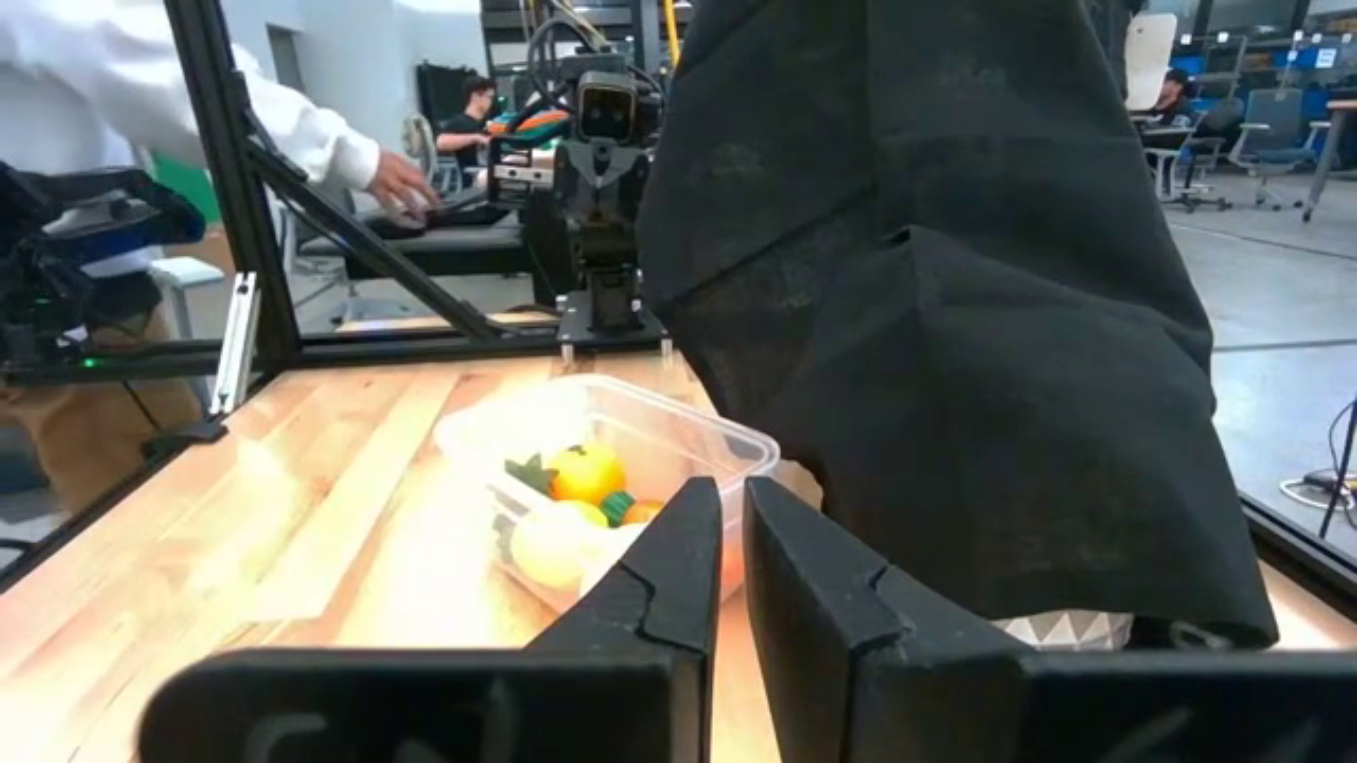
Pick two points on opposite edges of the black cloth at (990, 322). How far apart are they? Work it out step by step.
Physical size ≈ 26.9 cm
Edge pixels: (703, 385), (1188, 279)
Size in pixels = √((1188 − 703)² + (385 − 279)²) = 496 px
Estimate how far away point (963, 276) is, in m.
0.29
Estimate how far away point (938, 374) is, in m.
0.27
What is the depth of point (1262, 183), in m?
4.59
